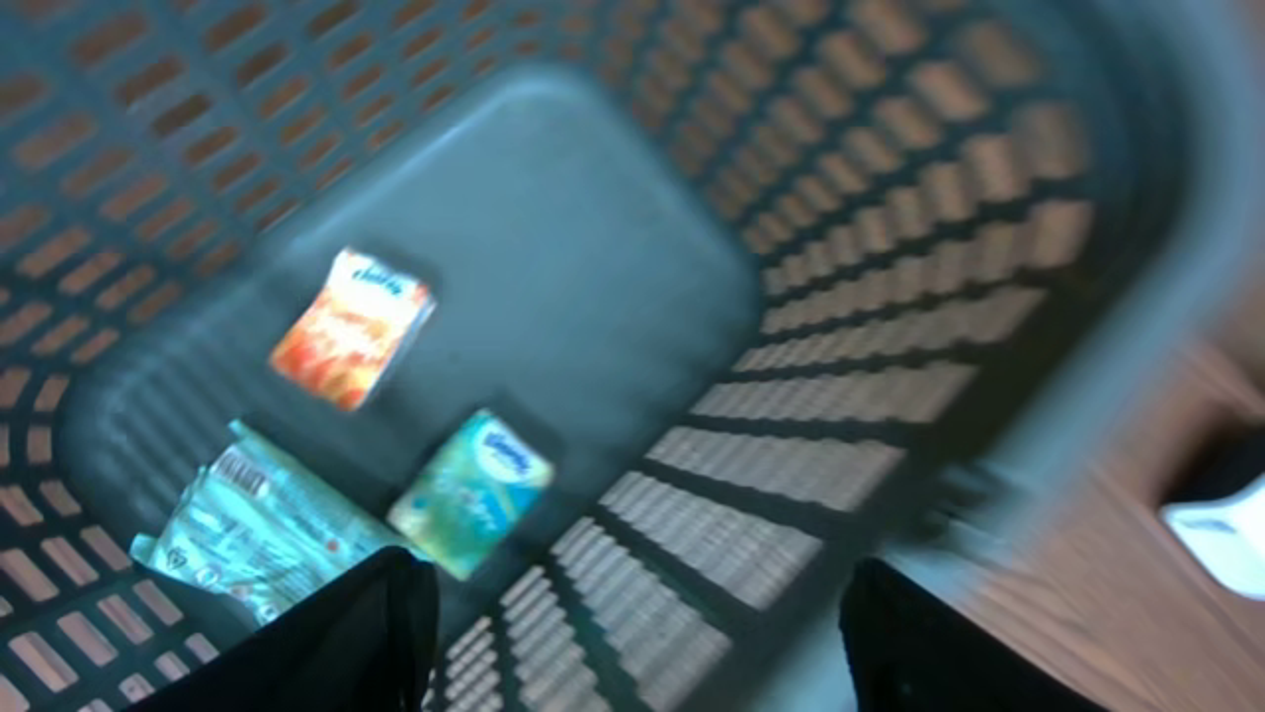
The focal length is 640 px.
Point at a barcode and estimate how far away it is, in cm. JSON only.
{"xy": [234, 467], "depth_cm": 32.5}
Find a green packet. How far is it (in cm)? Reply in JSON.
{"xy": [471, 495], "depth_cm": 33.4}
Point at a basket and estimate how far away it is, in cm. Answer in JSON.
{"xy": [793, 224], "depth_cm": 35.2}
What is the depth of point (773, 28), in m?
0.278
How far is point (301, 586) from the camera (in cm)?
31.8
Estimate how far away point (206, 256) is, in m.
0.321
